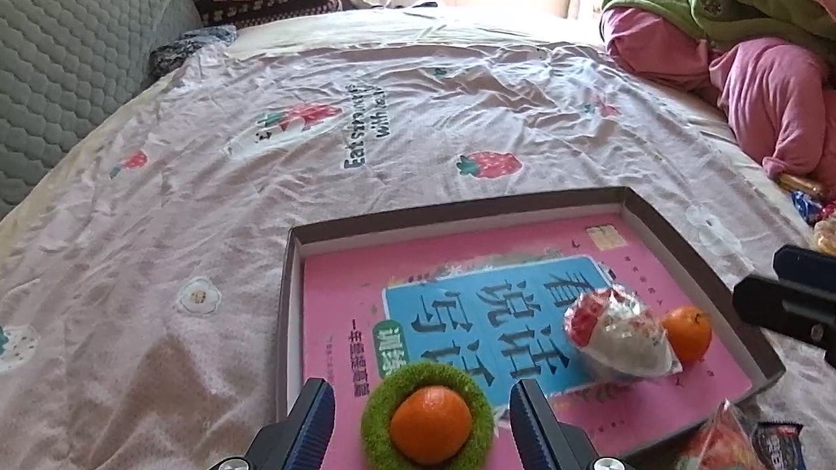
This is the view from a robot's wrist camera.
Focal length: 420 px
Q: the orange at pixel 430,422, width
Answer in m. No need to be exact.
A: ~0.04 m
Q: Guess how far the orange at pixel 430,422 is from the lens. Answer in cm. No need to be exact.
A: ~19 cm
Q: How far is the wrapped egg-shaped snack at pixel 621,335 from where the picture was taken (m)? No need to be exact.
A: ~0.20 m
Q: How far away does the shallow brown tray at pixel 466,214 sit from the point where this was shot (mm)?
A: ~337 mm
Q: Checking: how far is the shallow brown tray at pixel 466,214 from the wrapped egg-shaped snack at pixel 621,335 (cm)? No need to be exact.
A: ~17 cm
